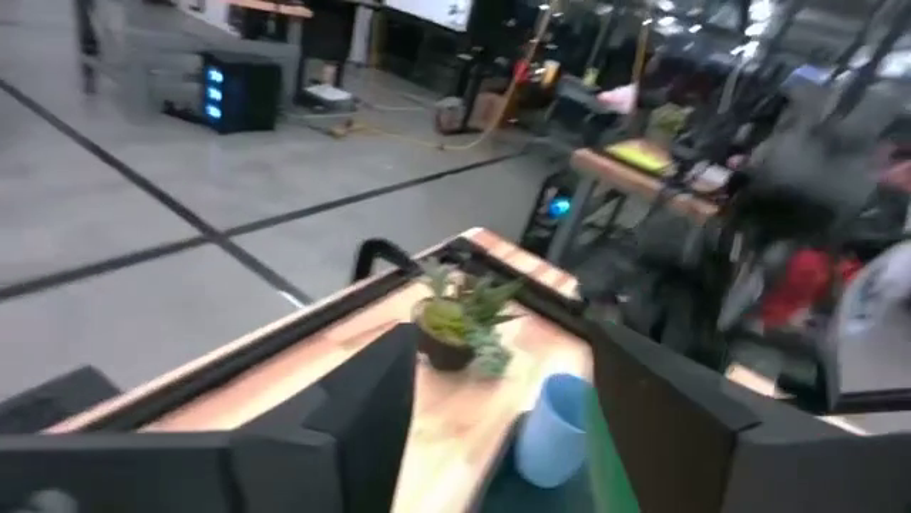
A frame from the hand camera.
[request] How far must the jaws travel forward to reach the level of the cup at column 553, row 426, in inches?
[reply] roughly 10.2 in
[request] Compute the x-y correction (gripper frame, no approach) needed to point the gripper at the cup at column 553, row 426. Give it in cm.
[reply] 7.7 cm to the right and 24.0 cm down
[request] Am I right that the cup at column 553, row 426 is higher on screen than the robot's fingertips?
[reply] no
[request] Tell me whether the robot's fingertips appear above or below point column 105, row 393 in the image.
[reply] above
